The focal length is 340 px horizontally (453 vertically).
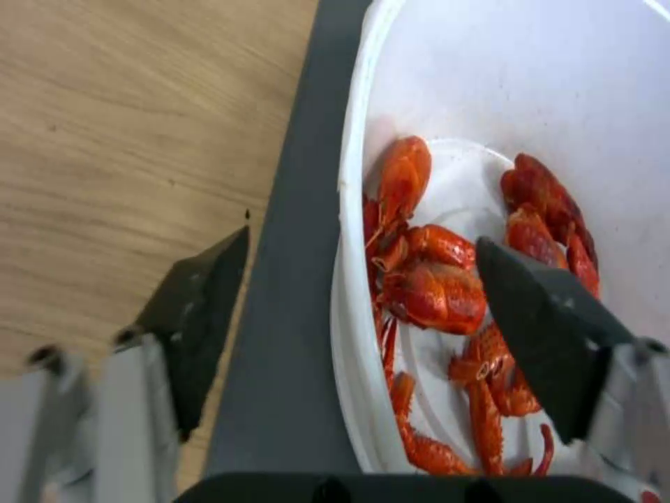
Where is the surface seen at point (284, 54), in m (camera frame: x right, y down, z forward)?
(-0.032, -0.094, 0.216)

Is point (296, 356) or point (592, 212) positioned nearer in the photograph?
point (296, 356)

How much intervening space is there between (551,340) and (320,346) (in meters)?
0.102

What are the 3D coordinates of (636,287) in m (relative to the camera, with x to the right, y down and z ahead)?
(0.170, 0.015, 0.187)

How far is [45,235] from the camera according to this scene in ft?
0.499

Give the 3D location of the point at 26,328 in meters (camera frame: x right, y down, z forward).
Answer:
(-0.130, 0.024, 0.141)

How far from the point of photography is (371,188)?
18.3cm

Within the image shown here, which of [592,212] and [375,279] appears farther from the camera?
[592,212]

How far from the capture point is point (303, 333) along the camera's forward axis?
0.168 meters

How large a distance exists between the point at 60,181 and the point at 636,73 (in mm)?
284

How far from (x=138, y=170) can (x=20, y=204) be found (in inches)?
1.96

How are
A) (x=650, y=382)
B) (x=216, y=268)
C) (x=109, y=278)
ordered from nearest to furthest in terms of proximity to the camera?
1. (x=650, y=382)
2. (x=216, y=268)
3. (x=109, y=278)

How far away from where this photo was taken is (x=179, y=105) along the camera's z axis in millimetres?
187

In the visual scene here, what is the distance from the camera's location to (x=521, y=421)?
185 millimetres

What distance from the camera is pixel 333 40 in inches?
8.93

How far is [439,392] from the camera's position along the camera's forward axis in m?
0.171

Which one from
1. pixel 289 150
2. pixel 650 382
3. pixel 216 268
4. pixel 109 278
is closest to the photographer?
pixel 650 382

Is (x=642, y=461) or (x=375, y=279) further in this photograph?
(x=375, y=279)

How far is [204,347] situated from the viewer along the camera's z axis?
0.315ft

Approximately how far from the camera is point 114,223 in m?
0.161

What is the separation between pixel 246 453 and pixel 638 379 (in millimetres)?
136

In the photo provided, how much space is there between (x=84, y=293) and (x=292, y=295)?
0.093 meters

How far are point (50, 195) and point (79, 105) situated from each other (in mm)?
40
